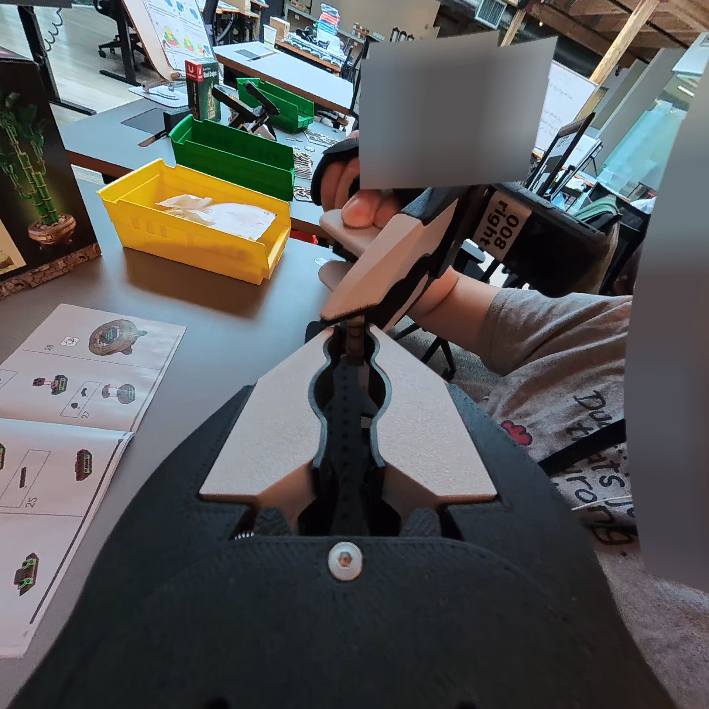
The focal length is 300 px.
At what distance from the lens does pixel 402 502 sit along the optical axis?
7.0cm

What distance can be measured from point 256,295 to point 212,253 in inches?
4.24

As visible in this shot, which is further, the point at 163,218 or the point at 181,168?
the point at 181,168

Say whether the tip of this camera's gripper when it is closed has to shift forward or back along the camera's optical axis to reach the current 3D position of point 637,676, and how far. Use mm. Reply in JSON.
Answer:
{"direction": "back", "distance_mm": 111}

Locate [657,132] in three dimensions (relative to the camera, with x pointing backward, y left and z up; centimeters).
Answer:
(-449.7, -458.1, 335.8)

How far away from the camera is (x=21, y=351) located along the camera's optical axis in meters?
0.39

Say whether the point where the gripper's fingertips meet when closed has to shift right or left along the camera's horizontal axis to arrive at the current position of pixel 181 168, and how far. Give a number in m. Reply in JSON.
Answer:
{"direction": "left", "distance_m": 0.372}

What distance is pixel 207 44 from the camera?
3.780 feet

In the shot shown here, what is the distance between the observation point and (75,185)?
1.489ft

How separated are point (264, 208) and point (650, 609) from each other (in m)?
0.82

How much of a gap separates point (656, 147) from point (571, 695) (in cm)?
693.0

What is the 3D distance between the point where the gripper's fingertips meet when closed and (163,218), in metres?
0.54

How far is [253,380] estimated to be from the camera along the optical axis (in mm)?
470

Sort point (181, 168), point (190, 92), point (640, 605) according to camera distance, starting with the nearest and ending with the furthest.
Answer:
point (640, 605) → point (181, 168) → point (190, 92)

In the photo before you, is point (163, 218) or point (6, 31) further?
point (6, 31)

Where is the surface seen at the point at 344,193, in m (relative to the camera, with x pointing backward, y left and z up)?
(-0.194, 0.007, 0.105)

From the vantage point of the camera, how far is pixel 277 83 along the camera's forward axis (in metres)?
1.53

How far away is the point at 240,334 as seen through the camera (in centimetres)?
52.4

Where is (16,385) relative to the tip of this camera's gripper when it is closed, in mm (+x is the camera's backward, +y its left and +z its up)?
(-206, 407, -52)

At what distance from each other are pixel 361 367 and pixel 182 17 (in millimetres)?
1459

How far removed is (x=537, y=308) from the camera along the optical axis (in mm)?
400

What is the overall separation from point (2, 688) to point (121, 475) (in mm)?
161

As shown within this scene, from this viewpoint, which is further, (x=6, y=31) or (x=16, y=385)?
(x=6, y=31)

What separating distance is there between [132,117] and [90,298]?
831 millimetres

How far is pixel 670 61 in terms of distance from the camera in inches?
186.78

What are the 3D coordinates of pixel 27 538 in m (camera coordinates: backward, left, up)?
(-0.280, 0.308, -0.173)

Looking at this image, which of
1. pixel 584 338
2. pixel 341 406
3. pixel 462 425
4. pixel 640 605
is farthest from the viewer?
pixel 341 406
